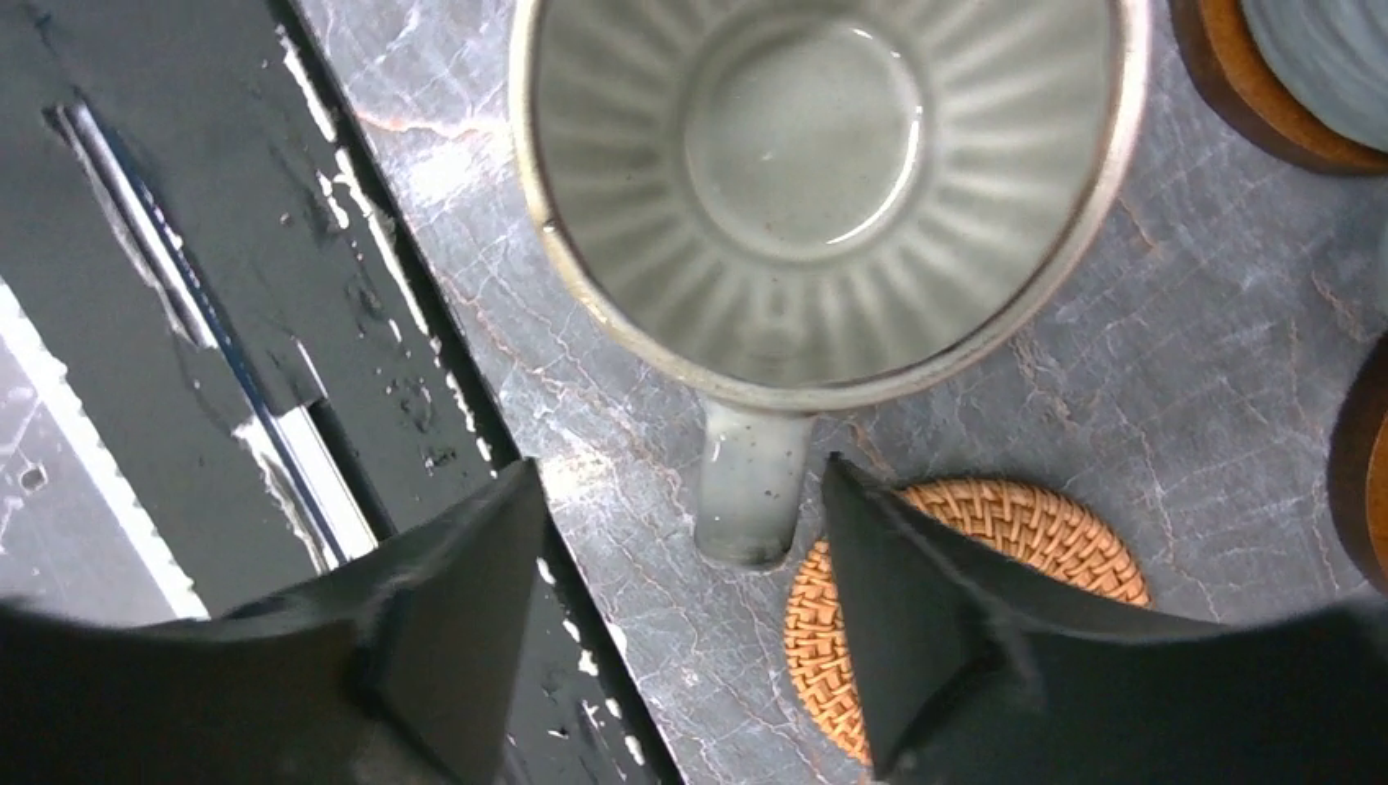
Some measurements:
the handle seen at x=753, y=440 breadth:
1.6 cm
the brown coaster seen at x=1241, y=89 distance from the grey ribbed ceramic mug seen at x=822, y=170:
9.1 cm
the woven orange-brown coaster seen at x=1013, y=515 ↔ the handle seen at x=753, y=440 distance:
10.9 cm
